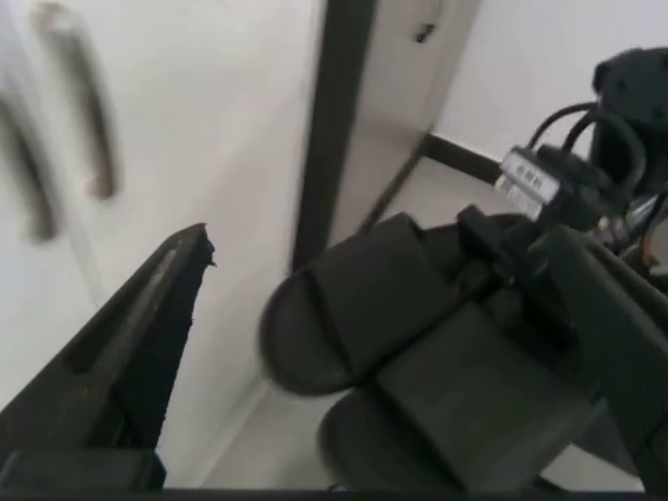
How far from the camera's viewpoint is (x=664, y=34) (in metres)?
1.027

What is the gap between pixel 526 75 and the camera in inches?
46.13

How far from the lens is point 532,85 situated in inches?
46.80

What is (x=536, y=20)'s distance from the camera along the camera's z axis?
1.075 metres

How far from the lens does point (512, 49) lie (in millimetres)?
1140

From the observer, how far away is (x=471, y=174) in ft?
4.692

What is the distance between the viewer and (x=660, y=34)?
1.029m

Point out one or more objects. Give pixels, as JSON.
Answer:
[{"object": "handles", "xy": [24, 153]}]
